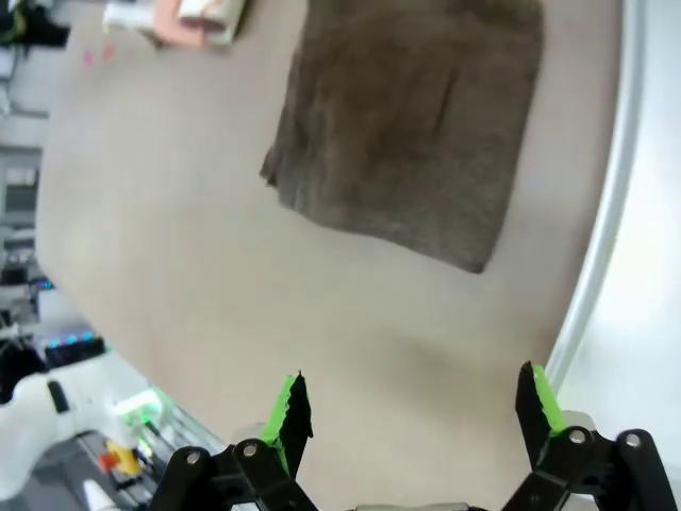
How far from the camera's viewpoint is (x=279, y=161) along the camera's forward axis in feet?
0.832

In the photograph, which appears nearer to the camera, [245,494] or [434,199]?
[245,494]

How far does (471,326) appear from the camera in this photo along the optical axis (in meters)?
0.211

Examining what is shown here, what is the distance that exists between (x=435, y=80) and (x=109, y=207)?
14.71 inches

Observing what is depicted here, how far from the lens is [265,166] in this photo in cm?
26.3

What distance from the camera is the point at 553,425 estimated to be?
85 mm

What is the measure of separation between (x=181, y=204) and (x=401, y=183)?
0.206 metres

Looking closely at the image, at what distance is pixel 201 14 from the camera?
0.236 m

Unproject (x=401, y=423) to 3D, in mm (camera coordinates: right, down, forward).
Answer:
(44, 102, 238)

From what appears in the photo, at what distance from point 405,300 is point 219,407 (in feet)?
0.672

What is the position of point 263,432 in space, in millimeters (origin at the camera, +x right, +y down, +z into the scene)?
(-20, 45, 99)

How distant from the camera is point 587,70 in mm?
163

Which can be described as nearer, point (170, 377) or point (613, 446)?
point (613, 446)

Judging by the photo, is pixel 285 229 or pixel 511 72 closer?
pixel 511 72

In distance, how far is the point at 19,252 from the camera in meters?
1.507

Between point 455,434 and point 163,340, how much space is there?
28.4 centimetres

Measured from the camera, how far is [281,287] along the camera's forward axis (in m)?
0.275

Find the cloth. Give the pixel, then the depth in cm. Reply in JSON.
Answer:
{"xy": [416, 128], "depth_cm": 20.6}
